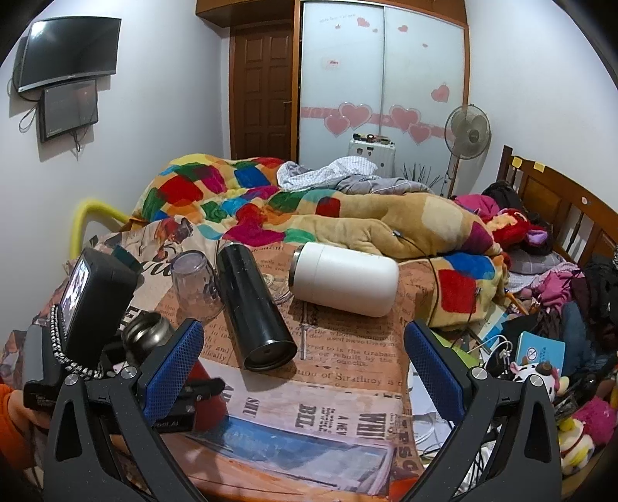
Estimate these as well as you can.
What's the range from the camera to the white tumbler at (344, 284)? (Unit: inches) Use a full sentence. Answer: The depth of the white tumbler at (344, 284) is 11.5 inches.
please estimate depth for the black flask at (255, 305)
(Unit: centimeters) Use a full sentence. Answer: The black flask at (255, 305) lies at roughly 26.9 centimeters from the camera.
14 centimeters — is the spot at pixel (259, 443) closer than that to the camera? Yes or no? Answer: no
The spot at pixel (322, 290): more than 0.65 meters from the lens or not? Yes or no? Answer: no
